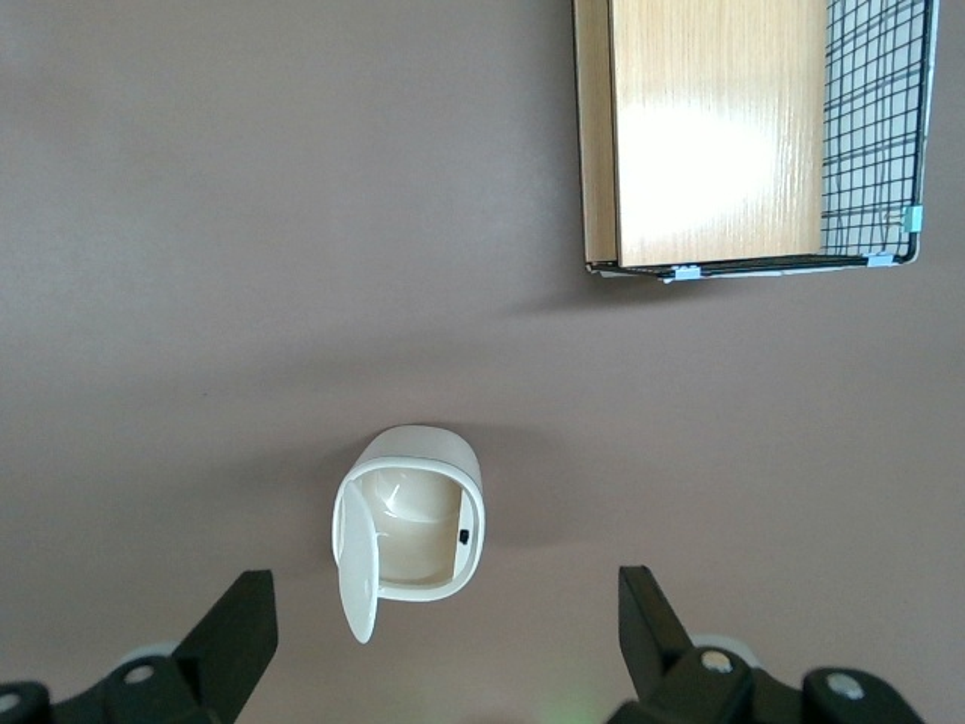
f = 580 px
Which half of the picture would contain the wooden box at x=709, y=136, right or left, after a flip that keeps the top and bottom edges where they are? Left.
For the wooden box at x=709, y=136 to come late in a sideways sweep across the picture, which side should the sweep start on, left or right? Left.
